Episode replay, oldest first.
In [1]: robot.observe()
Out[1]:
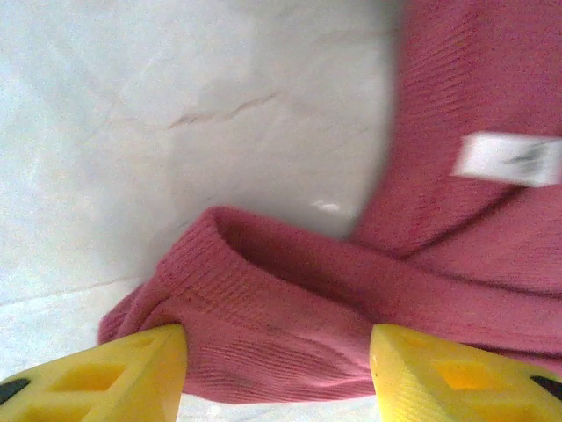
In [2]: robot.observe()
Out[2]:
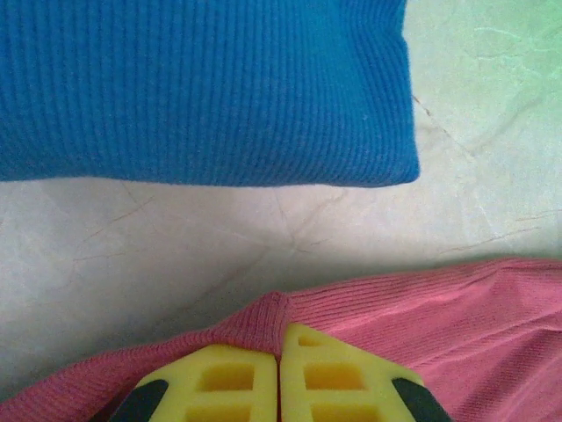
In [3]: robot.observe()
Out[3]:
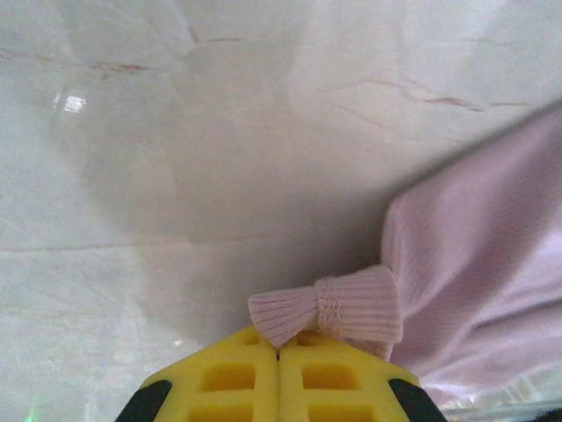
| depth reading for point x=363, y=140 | 8.5cm. |
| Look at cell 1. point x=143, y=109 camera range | 8.4cm. |
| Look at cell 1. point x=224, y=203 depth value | 9.6cm. |
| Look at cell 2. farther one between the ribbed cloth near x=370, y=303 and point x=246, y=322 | The ribbed cloth near x=370, y=303. |
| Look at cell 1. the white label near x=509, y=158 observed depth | 8.6cm. |
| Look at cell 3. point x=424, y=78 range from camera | 7.7cm. |
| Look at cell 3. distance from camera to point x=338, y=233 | 10.8cm. |
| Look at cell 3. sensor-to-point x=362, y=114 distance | 8.0cm. |
